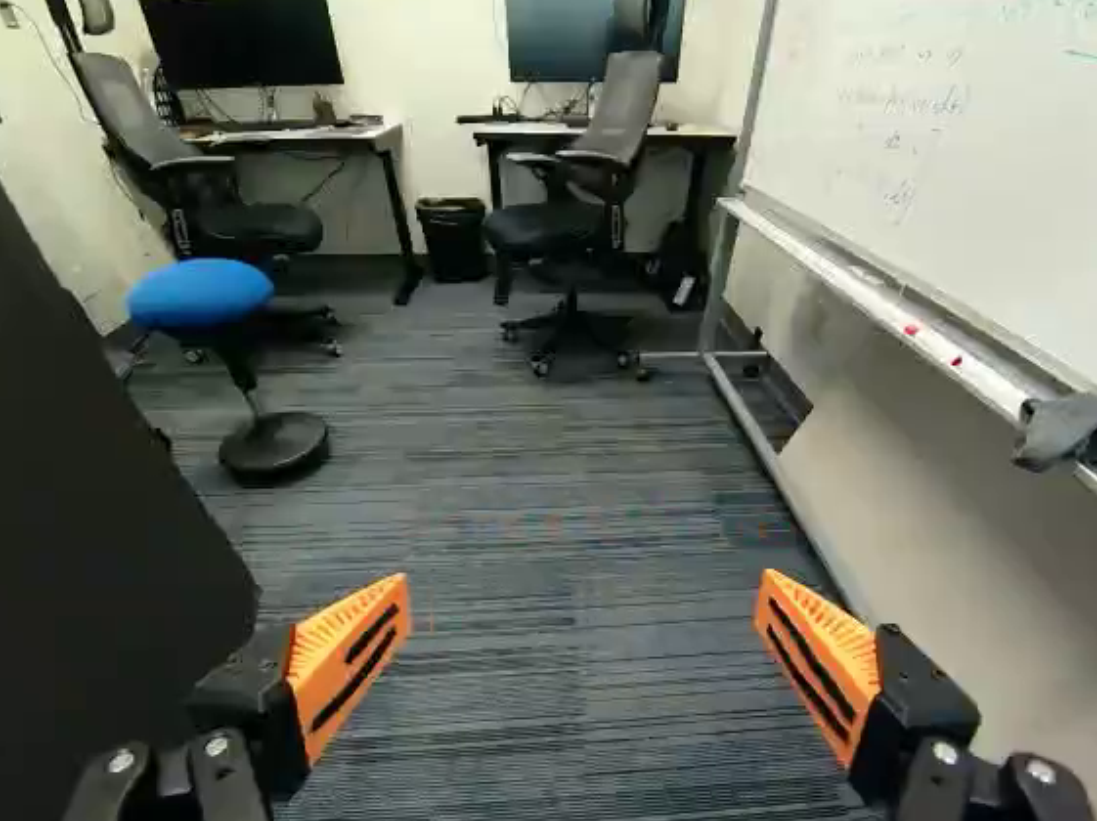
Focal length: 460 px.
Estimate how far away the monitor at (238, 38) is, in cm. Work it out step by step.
Actual span ≈ 81.4 cm
Opposite edges: (152, 42), (332, 35)
Apparent span = √((332 − 152)² + (42 − 35)²) = 180 px
Depth = focal length × actual span ÷ apparent span = 460 × 81.4 ÷ 180 = 208.0 cm
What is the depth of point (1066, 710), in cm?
69.1
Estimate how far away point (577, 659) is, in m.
1.03
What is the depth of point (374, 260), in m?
2.91
